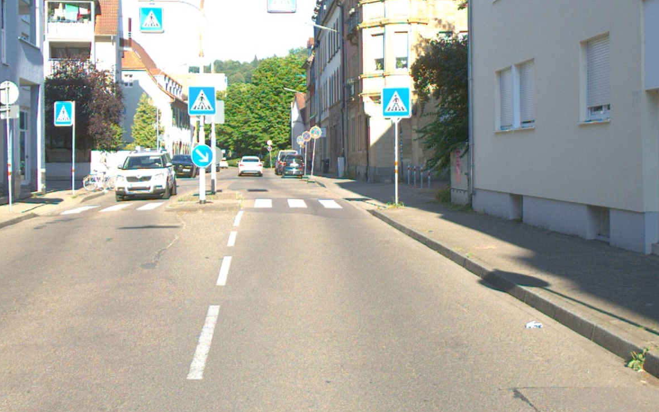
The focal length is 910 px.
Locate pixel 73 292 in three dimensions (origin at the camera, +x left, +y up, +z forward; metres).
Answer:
(2.81, -0.90, 10.02)

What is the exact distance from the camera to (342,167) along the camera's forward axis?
5733 cm

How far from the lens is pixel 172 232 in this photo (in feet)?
58.7

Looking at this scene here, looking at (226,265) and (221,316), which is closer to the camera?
(221,316)

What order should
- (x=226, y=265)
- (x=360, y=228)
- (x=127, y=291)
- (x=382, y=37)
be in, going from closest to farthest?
1. (x=127, y=291)
2. (x=226, y=265)
3. (x=360, y=228)
4. (x=382, y=37)

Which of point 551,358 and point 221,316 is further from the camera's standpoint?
point 221,316

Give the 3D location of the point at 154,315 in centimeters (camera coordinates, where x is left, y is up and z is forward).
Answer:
(162, -96, 845)

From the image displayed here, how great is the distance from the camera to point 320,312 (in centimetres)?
894

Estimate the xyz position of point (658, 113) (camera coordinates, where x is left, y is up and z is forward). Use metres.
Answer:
(-4.58, 1.22, 12.60)

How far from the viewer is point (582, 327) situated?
8.10 metres

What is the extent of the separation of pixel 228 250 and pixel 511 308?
20.6ft

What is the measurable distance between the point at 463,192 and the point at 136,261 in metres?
13.0

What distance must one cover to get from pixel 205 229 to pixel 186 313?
32.5 ft

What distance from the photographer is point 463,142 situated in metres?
23.8

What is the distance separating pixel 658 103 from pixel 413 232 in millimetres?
5977

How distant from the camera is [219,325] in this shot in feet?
26.5

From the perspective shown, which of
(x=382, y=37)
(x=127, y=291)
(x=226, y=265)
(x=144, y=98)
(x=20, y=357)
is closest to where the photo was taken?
(x=20, y=357)

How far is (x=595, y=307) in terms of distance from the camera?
8497mm

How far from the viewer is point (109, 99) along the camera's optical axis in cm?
5962

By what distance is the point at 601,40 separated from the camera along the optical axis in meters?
14.3

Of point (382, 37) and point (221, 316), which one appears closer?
point (221, 316)

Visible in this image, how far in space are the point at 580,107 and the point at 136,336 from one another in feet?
31.9

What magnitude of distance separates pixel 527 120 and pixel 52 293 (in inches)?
441
